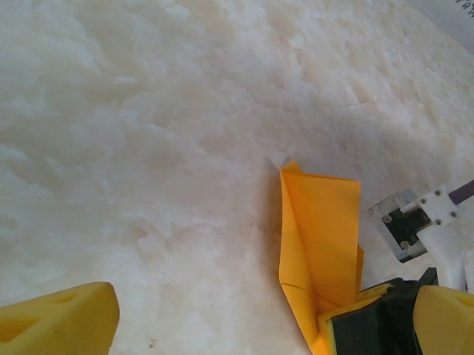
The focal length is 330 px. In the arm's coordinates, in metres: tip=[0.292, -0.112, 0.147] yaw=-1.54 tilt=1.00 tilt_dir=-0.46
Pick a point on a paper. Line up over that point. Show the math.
Paper: at (322, 257)
Spot straight below the gripper: (131, 305)
Offset right in the picture ~ 0.128 m
Offset up in the picture ~ 0.038 m
Picture right, in the arm's axes = (cos(yaw), sin(yaw)) = (cos(-1.54), sin(-1.54)) = (0.031, -1.000)
Picture up, in the arm's axes = (-sin(yaw), cos(yaw)) = (1.000, 0.031)
Move = offset right * picture right + offset up * picture up = 0.128 * (0.031, -1.000) + 0.038 * (1.000, 0.031) = (0.042, -0.127) m
Goal = tip + move = (0.292, -0.112) + (0.042, -0.127) = (0.334, -0.239) m
Distance to move = sqrt(0.042**2 + (-0.127)**2) = 0.134 m
Lined up to begin with (within 0.02 m)? 0.134 >= 0.02, so no
